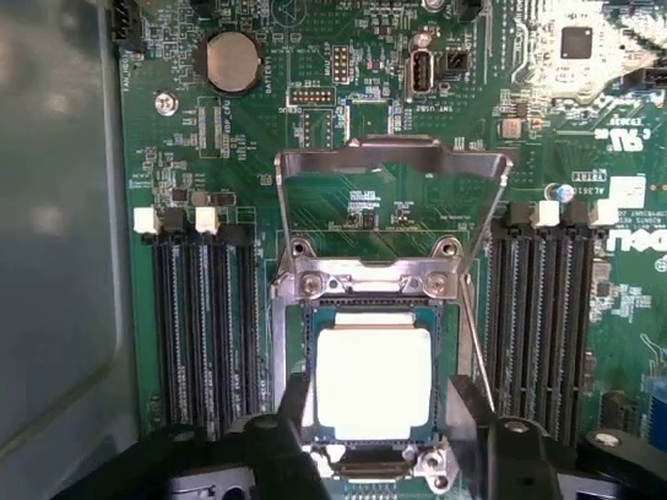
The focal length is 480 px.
[request] What's the depth to the thin locking lever at (x=477, y=343)?
[reply] 18 centimetres
[request] Tell me the distance between the spot at pixel (x=318, y=416) and the spot at pixel (x=260, y=458).
[reply] 9 centimetres
[request] Please compute the straight-line distance between the thin locking lever at (x=477, y=343) and the spot at pixel (x=287, y=246).
[reply] 8 centimetres
[request] Give me the range from the camera to the spot at pixel (x=242, y=254).
[reply] 18 centimetres
